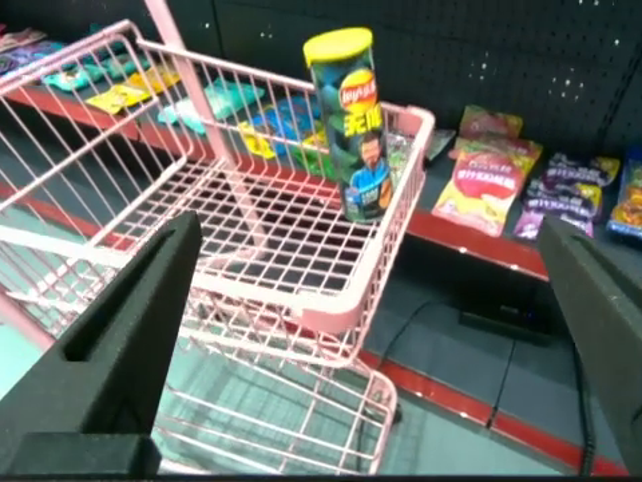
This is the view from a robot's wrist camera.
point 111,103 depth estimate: 1.014 m.
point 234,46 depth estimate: 1.042 m.
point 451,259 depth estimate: 1.119 m.
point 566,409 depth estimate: 0.849 m.
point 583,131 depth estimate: 0.767 m.
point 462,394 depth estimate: 0.887 m.
